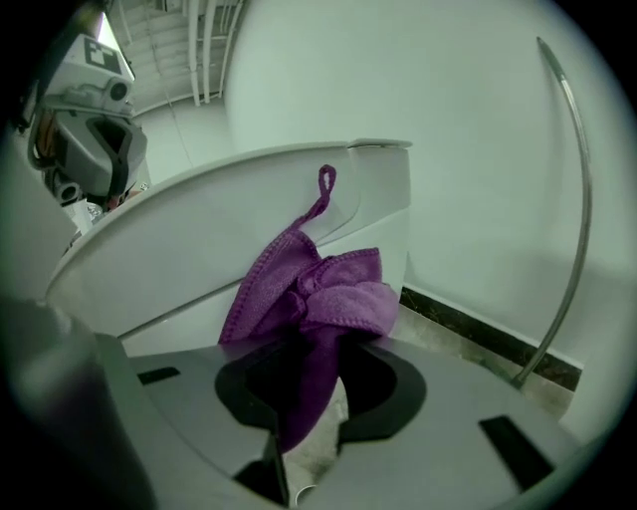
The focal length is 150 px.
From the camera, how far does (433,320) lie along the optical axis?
44.3 cm

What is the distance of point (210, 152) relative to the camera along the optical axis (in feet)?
6.672

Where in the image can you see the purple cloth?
[318, 290]

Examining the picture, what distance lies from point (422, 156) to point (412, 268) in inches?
14.14

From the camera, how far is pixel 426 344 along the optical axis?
0.386 meters

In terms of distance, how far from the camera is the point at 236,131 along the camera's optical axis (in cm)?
165.3

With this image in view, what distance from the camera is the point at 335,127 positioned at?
503 millimetres

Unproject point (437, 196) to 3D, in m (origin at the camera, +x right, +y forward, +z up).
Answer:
(0.319, 0.336, 0.157)

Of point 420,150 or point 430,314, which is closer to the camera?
point 420,150

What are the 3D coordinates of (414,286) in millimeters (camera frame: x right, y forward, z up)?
(350, 501, -119)

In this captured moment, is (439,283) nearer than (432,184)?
No

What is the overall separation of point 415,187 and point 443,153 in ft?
0.404

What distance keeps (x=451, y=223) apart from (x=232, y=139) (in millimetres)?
3036

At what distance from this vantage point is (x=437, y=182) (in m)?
0.320

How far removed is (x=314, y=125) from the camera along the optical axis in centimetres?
58.1

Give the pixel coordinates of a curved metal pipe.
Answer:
(586,192)

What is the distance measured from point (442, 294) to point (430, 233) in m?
0.210

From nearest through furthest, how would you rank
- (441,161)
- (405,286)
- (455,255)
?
(441,161) < (455,255) < (405,286)

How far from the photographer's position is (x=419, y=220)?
1.337 feet
